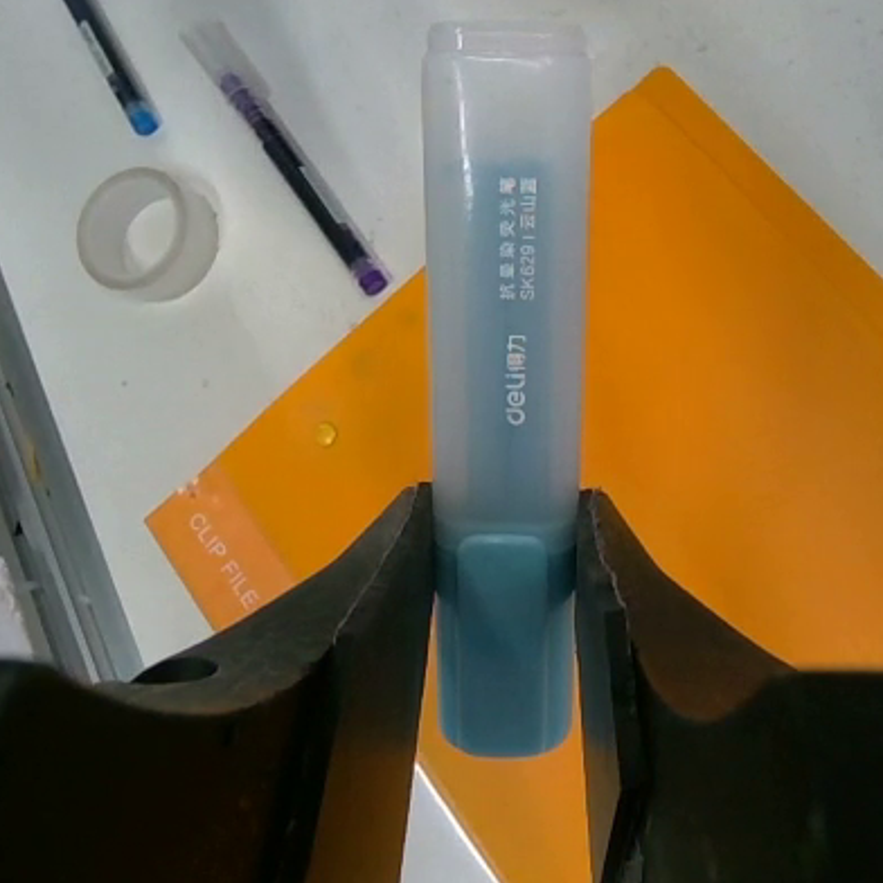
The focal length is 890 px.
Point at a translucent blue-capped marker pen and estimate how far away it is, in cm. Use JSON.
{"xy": [507, 86], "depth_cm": 12.1}
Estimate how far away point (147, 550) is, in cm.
34.0
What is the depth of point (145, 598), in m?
0.337
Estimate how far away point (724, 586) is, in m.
0.276
